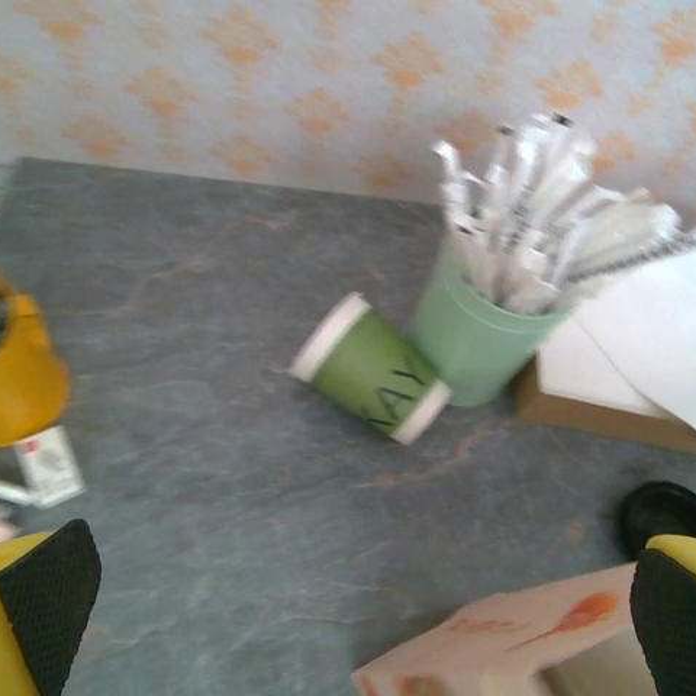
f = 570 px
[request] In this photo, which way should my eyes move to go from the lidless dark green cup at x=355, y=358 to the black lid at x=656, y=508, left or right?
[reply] right
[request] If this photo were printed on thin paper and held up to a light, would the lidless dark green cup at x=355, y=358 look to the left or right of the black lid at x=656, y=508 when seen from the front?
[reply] left
